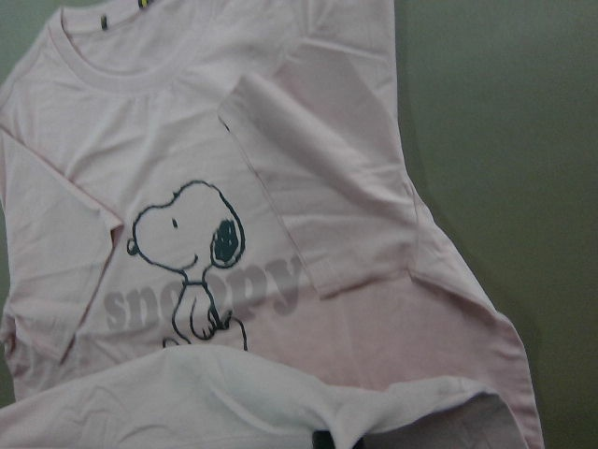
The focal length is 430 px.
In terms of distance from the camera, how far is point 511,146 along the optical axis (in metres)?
0.280

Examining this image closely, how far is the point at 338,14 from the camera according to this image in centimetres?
32.0

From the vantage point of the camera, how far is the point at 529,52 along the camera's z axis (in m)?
0.277

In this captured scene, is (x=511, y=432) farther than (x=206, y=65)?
No

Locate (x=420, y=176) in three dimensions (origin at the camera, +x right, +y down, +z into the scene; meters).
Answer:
(0.083, -0.032, 0.301)

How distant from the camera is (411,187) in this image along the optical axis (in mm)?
302

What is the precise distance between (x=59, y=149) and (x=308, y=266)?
280mm

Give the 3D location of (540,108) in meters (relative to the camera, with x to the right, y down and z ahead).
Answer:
(0.153, -0.073, 0.274)

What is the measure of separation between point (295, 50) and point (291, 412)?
10.10 inches

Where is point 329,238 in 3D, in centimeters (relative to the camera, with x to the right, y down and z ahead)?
(2.2, 1.2, 32.5)

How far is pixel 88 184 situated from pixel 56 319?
135mm

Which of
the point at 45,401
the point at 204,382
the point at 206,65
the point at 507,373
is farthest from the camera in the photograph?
the point at 206,65

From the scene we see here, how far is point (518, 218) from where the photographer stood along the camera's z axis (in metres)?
0.278

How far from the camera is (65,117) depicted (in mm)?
421

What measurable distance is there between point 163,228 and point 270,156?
0.390 feet

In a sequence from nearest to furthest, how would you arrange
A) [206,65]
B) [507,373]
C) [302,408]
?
[302,408] → [507,373] → [206,65]

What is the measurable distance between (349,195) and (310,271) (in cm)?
6.6

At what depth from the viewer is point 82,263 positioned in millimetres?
410

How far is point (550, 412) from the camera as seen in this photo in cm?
27.0

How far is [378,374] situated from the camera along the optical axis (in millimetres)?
310

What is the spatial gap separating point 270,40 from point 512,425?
309 millimetres

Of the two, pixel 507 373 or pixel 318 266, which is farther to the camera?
pixel 318 266

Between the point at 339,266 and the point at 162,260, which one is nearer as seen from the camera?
the point at 339,266
